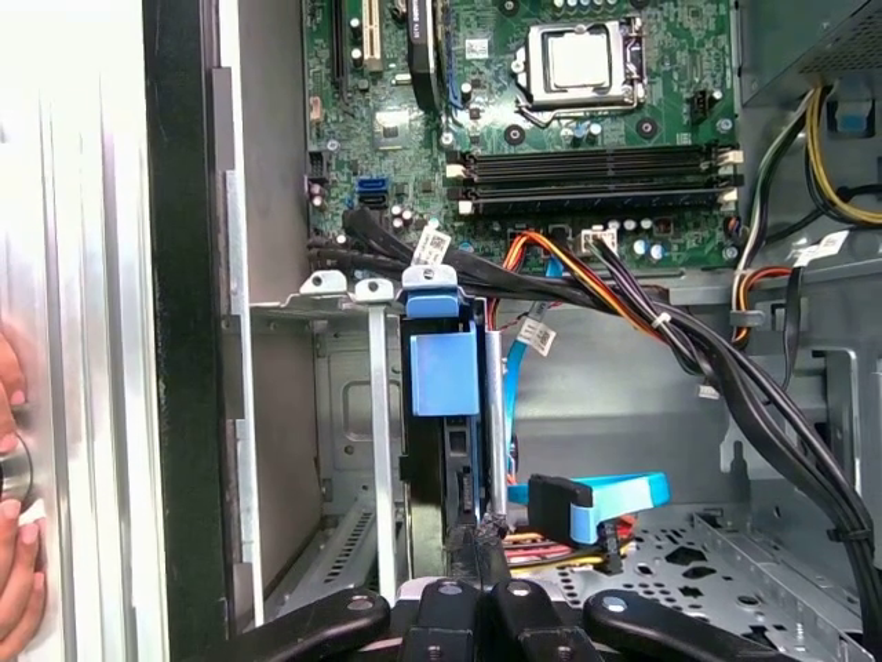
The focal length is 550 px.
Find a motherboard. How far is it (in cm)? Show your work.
Position in the image: (478, 120)
Edges: (309, 135), (735, 135)
Size in pixels = 735 − 309 = 426 px
Physical size ≈ 24.3 cm
Depth = focal length × physical size ÷ size in pixels = 550 × 24.3 ÷ 426 = 31.4 cm
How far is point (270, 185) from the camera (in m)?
0.249
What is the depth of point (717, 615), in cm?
21.8
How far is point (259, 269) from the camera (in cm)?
22.8
